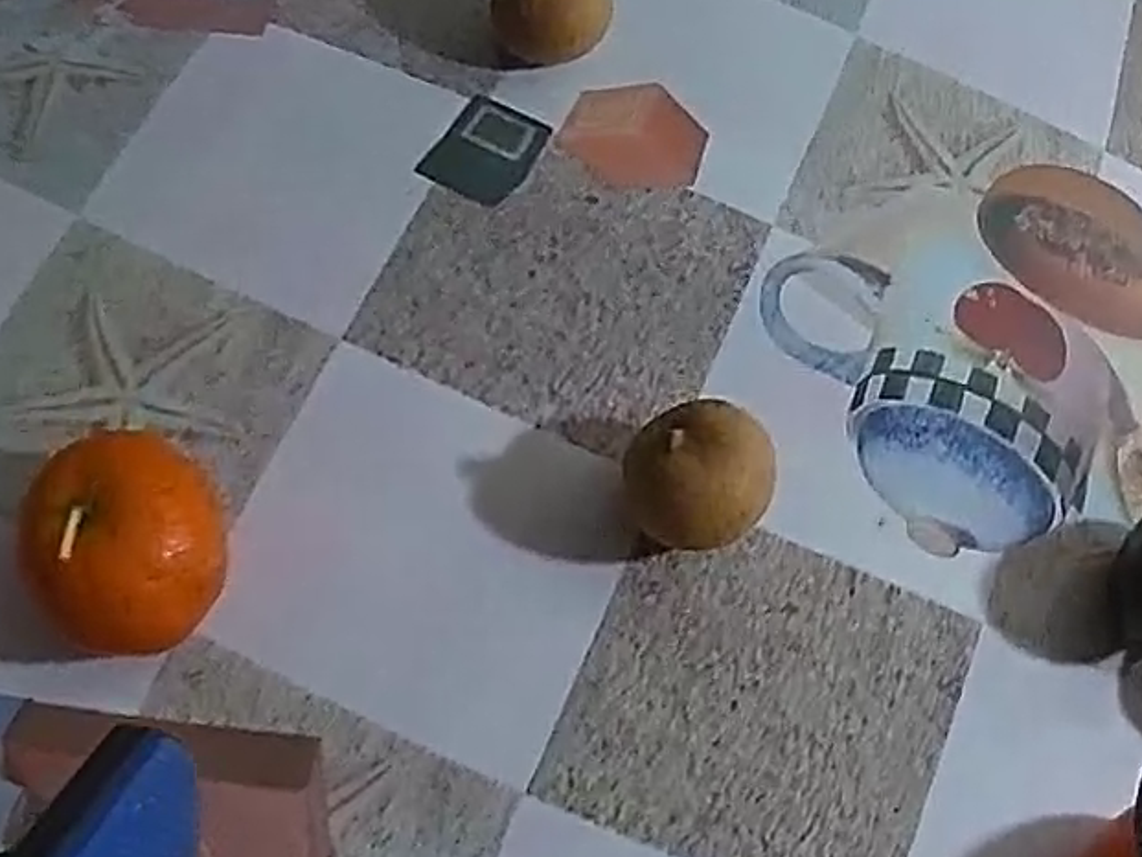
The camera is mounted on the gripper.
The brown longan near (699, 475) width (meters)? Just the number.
0.027
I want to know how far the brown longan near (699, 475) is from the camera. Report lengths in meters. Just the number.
0.187
